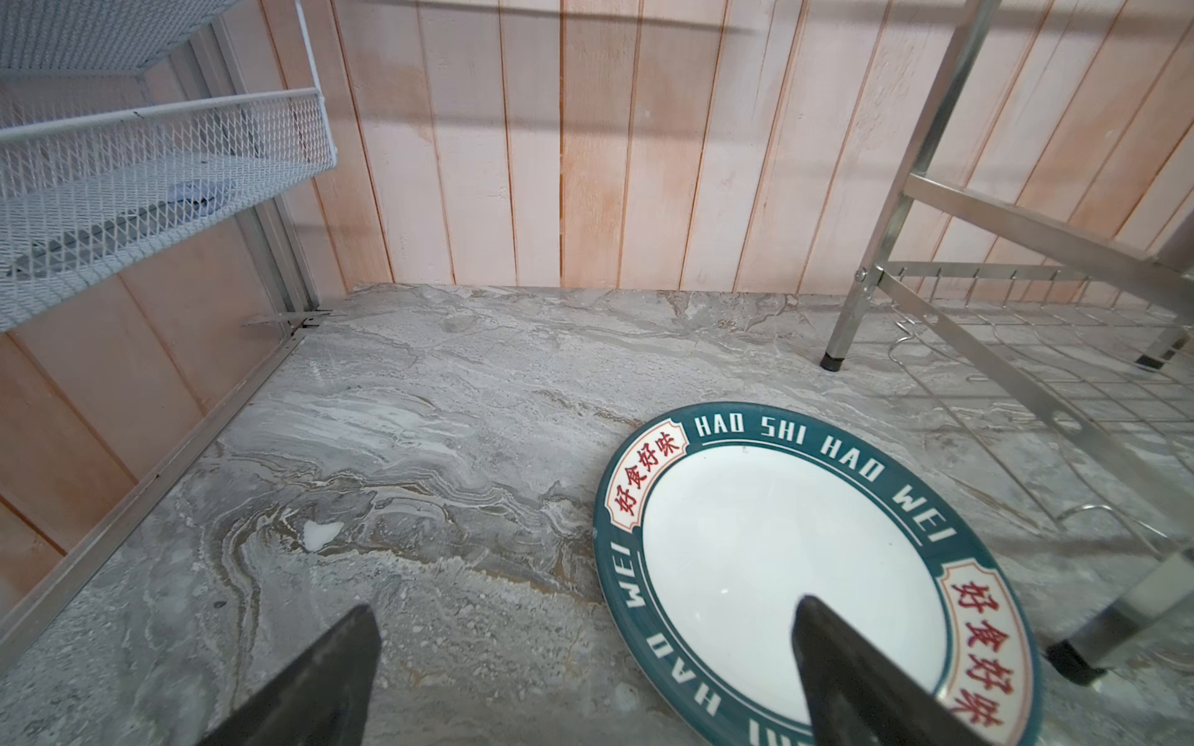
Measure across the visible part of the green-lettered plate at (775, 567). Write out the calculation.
Actual size ≈ 19.5 cm
Edge pixels: (597, 574), (1004, 574)
Apparent size = 1004 − 597 = 407 px
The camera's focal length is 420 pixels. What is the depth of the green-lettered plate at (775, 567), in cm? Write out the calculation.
Distance from the camera = focal length × actual size ÷ apparent size = 420 × 19.5 ÷ 407 = 20.1 cm
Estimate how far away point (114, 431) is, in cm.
27.3
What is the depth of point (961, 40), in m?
0.24
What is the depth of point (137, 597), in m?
0.20
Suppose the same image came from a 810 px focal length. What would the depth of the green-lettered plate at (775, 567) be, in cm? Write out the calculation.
Distance from the camera = focal length × actual size ÷ apparent size = 810 × 19.5 ÷ 407 = 38.8 cm
